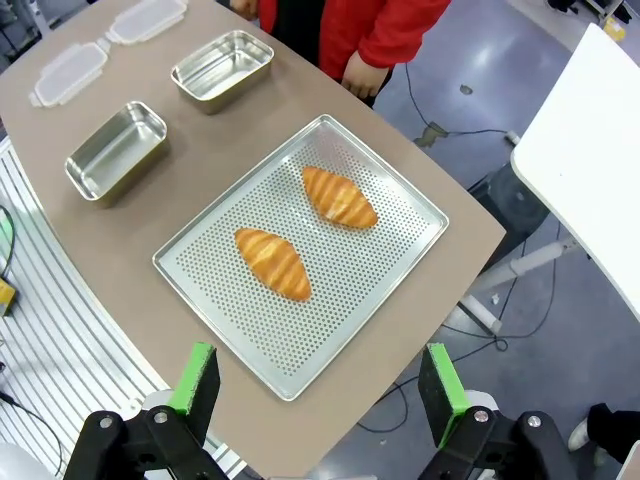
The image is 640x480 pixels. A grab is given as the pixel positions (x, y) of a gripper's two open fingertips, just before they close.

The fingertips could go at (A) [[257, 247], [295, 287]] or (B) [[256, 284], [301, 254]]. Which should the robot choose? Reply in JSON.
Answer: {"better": "B", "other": "too_narrow"}

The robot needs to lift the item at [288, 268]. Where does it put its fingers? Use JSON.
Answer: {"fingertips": [[248, 278], [299, 248]]}

